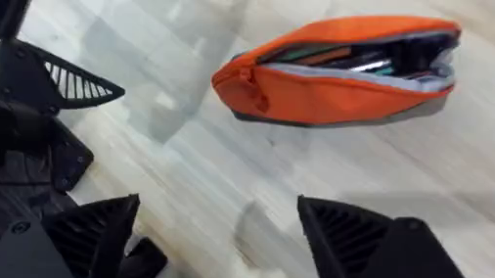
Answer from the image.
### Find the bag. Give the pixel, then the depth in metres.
(x=338, y=72), 0.320 m

